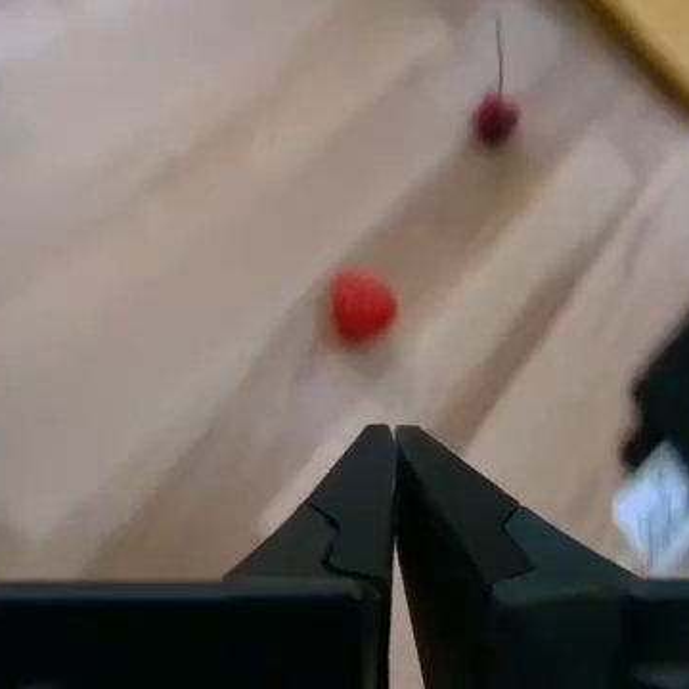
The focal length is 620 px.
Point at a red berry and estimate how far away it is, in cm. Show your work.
Location: (362, 295)
Endpoints: (360, 272), (367, 339)
Size in the image = √((367 − 360)² + (339 − 272)²) = 67 px
Actual size ≈ 2.5 cm
Distance from the camera = focal length × actual size / size in the image = 620 × 2.5 / 67 = 23.1 cm
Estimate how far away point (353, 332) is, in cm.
23.1
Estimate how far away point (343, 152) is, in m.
0.269
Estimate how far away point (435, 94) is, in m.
0.301
